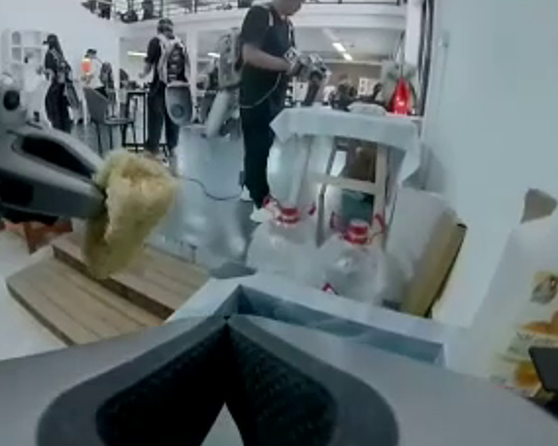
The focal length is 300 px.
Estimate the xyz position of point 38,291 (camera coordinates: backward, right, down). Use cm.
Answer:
(-133.1, -130.4, 43.1)

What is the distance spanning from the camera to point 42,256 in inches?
66.70

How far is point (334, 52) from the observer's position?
16.409 feet

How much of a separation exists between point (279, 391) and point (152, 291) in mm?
1469

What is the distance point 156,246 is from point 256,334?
1.81 meters

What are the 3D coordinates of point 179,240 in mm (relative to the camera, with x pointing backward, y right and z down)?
(-1736, -595, 116)

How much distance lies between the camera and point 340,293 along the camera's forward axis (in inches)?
39.33

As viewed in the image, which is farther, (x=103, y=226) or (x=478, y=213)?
(x=478, y=213)

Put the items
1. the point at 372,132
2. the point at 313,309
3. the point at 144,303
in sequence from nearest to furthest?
the point at 313,309
the point at 372,132
the point at 144,303

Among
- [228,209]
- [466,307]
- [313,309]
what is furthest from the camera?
[228,209]

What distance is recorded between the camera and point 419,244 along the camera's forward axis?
119.0 cm

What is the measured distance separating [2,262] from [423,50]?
227.08 inches

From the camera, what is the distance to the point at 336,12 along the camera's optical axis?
472.4cm

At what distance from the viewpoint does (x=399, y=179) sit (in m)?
1.20

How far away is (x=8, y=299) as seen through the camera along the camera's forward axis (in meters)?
1.32

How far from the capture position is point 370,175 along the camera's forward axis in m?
1.46

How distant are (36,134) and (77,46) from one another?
5.44 meters

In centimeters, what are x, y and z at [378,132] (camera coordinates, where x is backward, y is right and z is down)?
(-119.8, 42.4, -36.8)

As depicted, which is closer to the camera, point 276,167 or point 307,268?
point 307,268

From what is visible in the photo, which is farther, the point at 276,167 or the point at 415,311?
the point at 276,167

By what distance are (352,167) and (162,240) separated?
119.1 cm

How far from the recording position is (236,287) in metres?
0.50

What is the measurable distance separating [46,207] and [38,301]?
1621 mm
